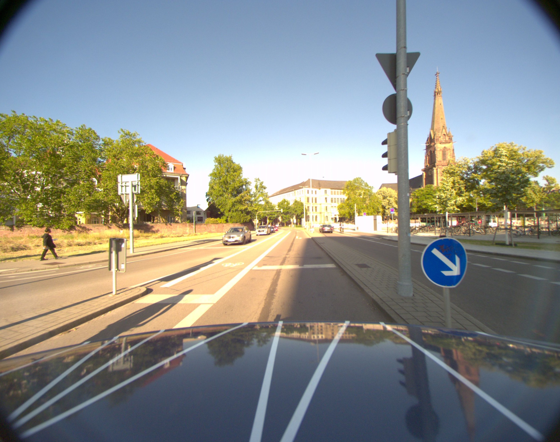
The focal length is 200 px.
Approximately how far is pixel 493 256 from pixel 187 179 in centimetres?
6032

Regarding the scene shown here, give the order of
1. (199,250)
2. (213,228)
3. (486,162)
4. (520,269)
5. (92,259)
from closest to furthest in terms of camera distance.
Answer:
(520,269)
(92,259)
(199,250)
(213,228)
(486,162)

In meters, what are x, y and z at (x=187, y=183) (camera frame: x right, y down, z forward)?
(-29.53, -12.62, 61.96)

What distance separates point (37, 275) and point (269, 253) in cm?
1004

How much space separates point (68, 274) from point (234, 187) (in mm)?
49896

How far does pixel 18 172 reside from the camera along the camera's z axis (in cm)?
3036

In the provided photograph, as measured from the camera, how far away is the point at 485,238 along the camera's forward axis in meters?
19.0

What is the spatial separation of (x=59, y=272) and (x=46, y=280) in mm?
1669

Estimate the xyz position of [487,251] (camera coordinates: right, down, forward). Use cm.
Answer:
(1068, 147, 1015)

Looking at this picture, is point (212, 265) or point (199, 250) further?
point (199, 250)

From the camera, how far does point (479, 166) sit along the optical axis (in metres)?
57.6

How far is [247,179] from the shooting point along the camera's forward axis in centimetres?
5566

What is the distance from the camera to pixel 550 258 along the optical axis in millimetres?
8265

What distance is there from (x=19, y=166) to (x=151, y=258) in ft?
110

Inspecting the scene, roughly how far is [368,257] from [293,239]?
1343 centimetres

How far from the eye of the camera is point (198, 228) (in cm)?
4206

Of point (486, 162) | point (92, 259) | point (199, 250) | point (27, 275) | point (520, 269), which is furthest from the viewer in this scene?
point (486, 162)

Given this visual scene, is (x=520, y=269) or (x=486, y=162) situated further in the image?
(x=486, y=162)

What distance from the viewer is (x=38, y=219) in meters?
30.5

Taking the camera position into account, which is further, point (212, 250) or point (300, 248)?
point (212, 250)

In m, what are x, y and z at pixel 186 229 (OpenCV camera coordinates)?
(-19.44, 1.34, 40.50)

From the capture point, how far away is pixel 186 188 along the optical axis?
5235cm

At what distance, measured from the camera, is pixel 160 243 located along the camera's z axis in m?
18.6
